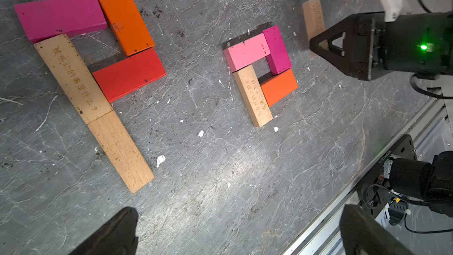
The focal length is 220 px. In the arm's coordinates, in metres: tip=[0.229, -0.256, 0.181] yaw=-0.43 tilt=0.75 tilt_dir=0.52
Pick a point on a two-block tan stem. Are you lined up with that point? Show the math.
Two-block tan stem: at (94, 111)
Where the gripper would land if it went straight down: (168, 165)
Gap right in the picture ≈ -0.070 m
Gap up in the picture ≈ 0.052 m
Picture right, in the arm's axes = (cos(yaw), sin(yaw)) = (cos(-0.43), sin(-0.43)) = (0.909, -0.417)
Picture up, in the arm's axes = (-sin(yaw), cos(yaw)) = (0.417, 0.909)
Move = gap right × picture right + gap up × picture up = -0.070 × (0.909, -0.417) + 0.052 × (0.417, 0.909) = (-0.042, 0.076) m
Target = tip + move = (0.229, -0.256) + (-0.042, 0.076) = (0.187, -0.180) m
Length of the move = √((-0.042)² + 0.076²) = 0.087 m
Lined up (within 0.02 m)? 0.087 ≥ 0.02, so no
